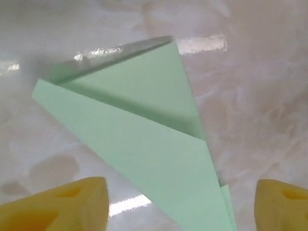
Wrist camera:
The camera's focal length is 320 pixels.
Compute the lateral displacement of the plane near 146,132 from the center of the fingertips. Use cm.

Close to 2.1 centimeters to the left.

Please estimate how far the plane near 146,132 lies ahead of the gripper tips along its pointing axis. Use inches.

Something like 3.3 inches.

